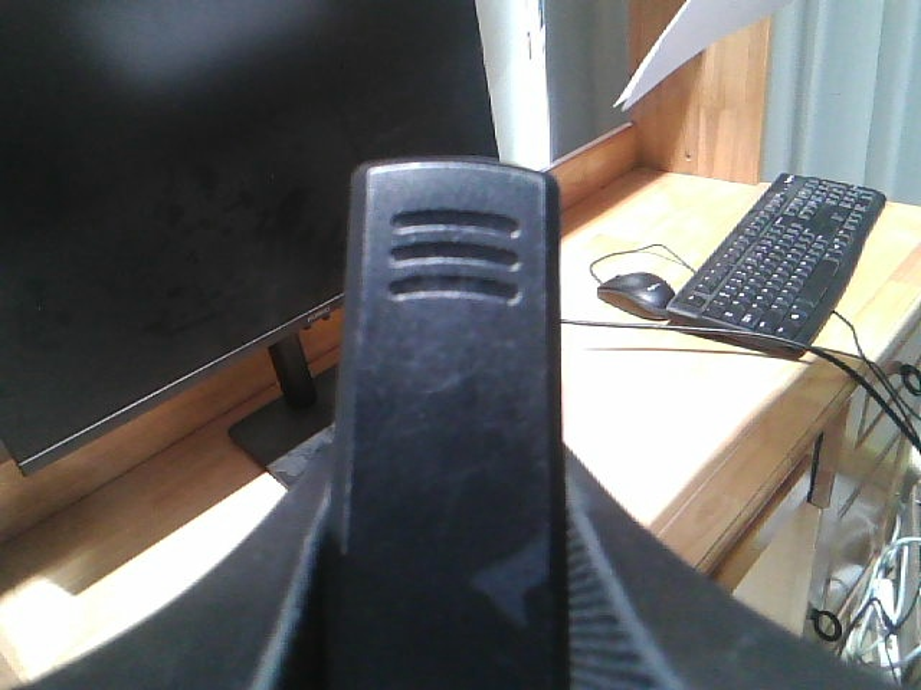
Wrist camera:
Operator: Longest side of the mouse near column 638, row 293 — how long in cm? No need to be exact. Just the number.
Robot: 8
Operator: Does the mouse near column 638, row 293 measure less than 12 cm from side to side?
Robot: yes
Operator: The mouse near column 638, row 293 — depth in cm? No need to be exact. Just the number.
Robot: 85
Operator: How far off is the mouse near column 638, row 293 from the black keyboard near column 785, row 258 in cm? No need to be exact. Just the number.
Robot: 19
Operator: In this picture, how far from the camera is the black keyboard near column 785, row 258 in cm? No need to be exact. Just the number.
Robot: 87
